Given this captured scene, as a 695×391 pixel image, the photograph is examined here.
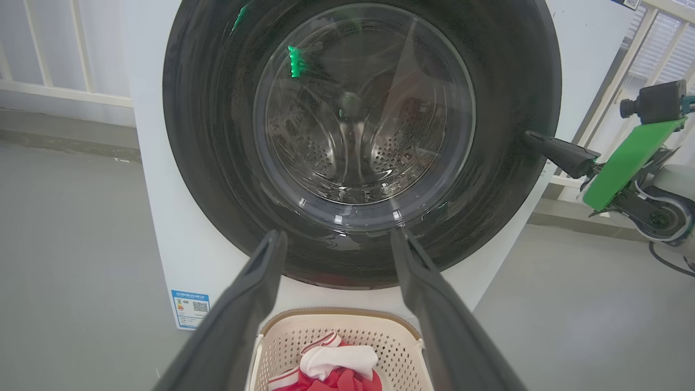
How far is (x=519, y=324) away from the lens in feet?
2.443

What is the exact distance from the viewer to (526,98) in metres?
0.304

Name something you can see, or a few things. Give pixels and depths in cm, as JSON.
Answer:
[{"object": "washing machine door", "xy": [505, 81], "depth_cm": 30.1}]

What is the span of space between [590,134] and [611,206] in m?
1.603

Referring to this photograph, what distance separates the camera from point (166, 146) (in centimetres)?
34.7

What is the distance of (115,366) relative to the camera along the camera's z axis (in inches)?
18.42

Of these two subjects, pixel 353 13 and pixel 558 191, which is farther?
pixel 558 191

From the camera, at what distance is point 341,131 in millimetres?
386

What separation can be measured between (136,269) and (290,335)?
484 millimetres

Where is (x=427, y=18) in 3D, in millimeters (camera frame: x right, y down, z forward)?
(85, -209, 281)

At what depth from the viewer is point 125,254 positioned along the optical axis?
70.7cm

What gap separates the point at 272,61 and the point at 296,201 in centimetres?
19.8

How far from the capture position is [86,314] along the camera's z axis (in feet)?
1.776

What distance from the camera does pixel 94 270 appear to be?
639mm

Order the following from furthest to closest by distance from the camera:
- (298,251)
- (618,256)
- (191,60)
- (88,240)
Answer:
(618,256) > (88,240) > (298,251) > (191,60)

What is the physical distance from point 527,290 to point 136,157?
1586 millimetres

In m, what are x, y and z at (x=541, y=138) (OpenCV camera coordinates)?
(0.231, -0.086, 0.311)

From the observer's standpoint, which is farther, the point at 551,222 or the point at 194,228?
the point at 551,222
